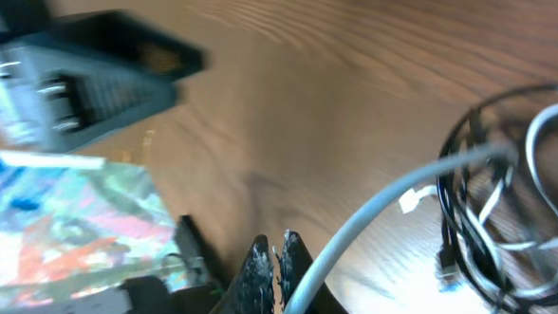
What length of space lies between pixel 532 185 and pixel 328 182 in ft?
0.637

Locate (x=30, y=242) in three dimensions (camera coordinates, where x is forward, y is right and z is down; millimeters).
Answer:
(847, -704, 242)

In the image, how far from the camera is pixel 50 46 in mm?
150

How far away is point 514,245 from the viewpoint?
23.8cm

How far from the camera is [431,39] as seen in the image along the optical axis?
0.978ft

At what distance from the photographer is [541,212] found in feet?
0.749

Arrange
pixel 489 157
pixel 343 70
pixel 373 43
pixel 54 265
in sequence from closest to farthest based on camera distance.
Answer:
pixel 489 157 → pixel 373 43 → pixel 343 70 → pixel 54 265

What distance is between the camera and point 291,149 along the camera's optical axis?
0.431m

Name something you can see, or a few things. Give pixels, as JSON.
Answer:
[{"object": "pale white cord", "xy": [380, 199]}]

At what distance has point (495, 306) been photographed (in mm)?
244

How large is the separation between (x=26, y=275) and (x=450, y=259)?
1.112 m

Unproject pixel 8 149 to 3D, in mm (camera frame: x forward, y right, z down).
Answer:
(726, -662, -19)

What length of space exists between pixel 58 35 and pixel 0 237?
3.023 ft

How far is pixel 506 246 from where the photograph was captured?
0.242 meters

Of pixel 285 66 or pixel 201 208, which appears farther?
pixel 201 208

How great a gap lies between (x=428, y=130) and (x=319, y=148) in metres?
0.135

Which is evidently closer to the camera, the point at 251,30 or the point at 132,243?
the point at 251,30

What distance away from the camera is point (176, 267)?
570 millimetres
